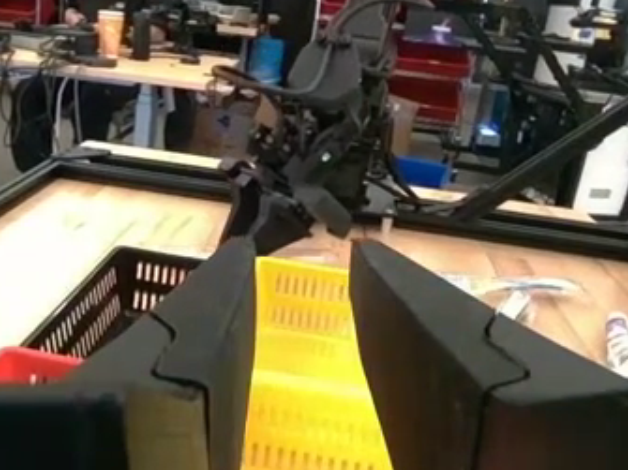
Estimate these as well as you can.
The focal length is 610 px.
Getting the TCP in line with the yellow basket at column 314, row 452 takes 24 mm to the right and 207 mm down.
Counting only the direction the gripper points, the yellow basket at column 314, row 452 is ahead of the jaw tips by 163 mm.
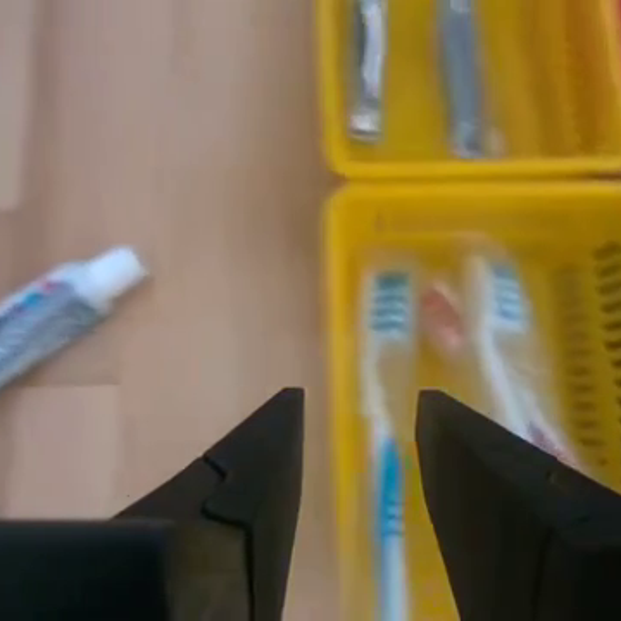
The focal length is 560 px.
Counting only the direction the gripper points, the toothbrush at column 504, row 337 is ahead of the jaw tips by 91 mm.
